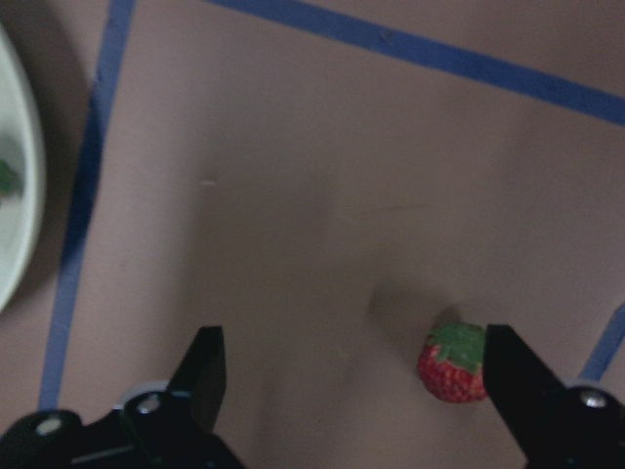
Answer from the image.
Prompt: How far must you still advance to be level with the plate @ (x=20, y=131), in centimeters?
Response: 2.4 centimeters

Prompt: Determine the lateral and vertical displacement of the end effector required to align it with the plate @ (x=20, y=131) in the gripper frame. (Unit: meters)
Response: 0.124 meters to the left; 0.073 meters up

